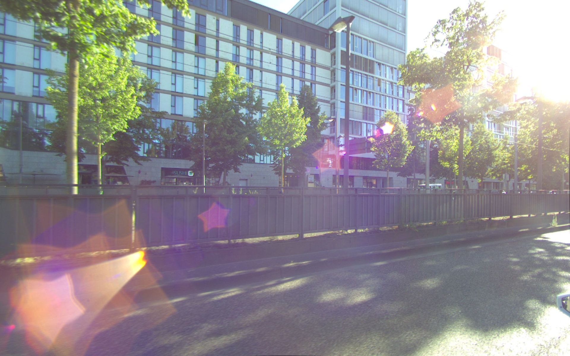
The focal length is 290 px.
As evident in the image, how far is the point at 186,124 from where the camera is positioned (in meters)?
44.4

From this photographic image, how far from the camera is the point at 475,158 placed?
52876mm

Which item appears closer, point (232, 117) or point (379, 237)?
point (379, 237)

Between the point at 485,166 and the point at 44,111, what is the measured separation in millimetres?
75079

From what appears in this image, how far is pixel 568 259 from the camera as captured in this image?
602 centimetres

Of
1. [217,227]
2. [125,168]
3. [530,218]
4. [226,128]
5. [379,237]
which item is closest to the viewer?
[217,227]

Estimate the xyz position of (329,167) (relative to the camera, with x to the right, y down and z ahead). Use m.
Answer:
(7.68, -2.18, 52.86)

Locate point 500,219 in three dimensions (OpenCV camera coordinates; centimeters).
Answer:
(683, 121, 937)

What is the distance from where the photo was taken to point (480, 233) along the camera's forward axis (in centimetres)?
804

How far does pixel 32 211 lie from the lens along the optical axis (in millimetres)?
3568

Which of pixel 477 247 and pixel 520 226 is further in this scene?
pixel 520 226

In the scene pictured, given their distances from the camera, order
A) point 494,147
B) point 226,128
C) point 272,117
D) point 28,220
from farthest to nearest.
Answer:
point 494,147, point 226,128, point 272,117, point 28,220

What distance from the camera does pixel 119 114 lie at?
14048mm

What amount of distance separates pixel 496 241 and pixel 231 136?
73.9ft

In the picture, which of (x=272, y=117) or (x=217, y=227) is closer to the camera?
(x=217, y=227)

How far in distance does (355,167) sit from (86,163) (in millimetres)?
42779

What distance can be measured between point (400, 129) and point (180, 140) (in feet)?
94.6

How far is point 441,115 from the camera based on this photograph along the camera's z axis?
28.0ft

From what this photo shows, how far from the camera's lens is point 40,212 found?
3592 millimetres

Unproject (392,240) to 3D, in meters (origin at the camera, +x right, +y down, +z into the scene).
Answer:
(2.41, 1.32, 6.68)

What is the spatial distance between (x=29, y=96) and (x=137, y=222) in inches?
1526

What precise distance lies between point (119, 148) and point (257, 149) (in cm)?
1200

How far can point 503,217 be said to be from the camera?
968 cm
